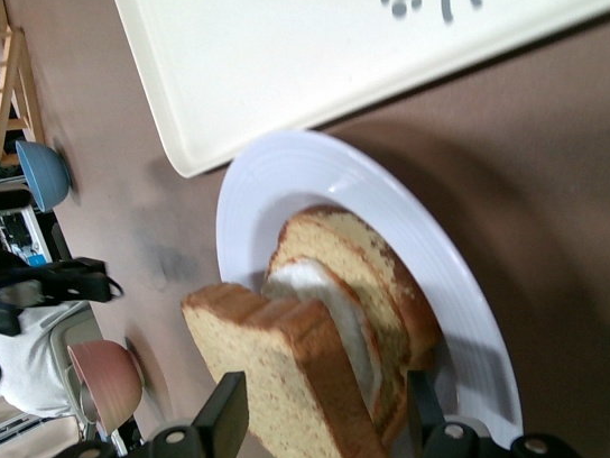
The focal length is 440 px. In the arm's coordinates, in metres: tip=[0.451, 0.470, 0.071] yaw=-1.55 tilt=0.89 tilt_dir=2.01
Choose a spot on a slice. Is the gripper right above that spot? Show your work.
Slice: at (308, 411)
Where the gripper would land: (334, 383)
Offset right in the image ≈ -0.009 m
Offset up in the image ≈ -0.017 m
Image right, in the arm's axes = (cos(yaw), sin(yaw)) = (cos(-1.55), sin(-1.55)) = (0.021, -1.000)
Image up, in the arm's axes = (-sin(yaw), cos(yaw)) = (1.000, 0.021)
Move = offset right * image right + offset up * image up = -0.009 * (0.021, -1.000) + (-0.017) * (1.000, 0.021) = (-0.017, 0.009) m
Target = tip + move = (0.451, 0.470) + (-0.017, 0.009) = (0.434, 0.479) m
Distance to move = sqrt((-0.017)^2 + 0.009^2) = 0.019 m
Lined up (within 0.02 m)? 0.019 < 0.02, so yes
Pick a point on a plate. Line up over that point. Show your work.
Plate: at (288, 172)
Where the gripper would land: (334, 383)
Offset right in the image ≈ -0.074 m
Offset up in the image ≈ 0.061 m
Image right, in the arm's axes = (cos(yaw), sin(yaw)) = (cos(-1.55), sin(-1.55)) = (0.021, -1.000)
Image up, in the arm's axes = (-sin(yaw), cos(yaw)) = (1.000, 0.021)
Move = offset right * image right + offset up * image up = -0.074 * (0.021, -1.000) + 0.061 * (1.000, 0.021) = (0.059, 0.075) m
Target = tip + move = (0.451, 0.470) + (0.059, 0.075) = (0.510, 0.545) m
Distance to move = sqrt(0.059^2 + 0.075^2) = 0.095 m
Lined up before moving (within 0.02 m)? 0.095 >= 0.02, so no
